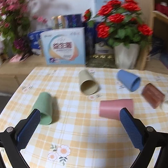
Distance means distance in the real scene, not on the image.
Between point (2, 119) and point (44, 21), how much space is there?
2.313ft

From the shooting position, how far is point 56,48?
58.3 centimetres

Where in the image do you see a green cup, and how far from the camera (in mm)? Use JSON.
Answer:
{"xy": [44, 107], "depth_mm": 276}

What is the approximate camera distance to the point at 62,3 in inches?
23.66

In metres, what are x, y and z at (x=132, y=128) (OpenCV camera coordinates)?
(0.048, 0.043, 0.080)

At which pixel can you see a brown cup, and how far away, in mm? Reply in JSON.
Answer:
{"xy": [153, 95], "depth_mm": 314}

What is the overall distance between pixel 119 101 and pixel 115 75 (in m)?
0.238

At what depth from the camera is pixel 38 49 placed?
0.801 m

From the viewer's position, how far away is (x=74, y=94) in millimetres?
404

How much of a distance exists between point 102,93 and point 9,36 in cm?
92.4

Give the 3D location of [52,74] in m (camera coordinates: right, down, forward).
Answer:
(-0.175, -0.054, 0.523)

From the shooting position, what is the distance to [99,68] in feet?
1.826

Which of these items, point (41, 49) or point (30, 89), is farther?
point (41, 49)

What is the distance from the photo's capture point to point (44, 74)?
0.518m

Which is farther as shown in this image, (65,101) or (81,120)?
(65,101)

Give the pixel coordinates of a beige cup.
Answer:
(88, 82)

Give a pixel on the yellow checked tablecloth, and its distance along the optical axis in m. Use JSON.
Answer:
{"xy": [80, 133], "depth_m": 0.272}

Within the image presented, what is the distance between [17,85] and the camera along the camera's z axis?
0.693m

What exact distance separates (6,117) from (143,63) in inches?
29.49

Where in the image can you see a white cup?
(167, 105)

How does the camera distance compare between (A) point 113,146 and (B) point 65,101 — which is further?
(B) point 65,101

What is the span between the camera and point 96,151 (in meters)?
0.227

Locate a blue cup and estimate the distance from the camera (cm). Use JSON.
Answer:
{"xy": [128, 80], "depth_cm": 38.3}
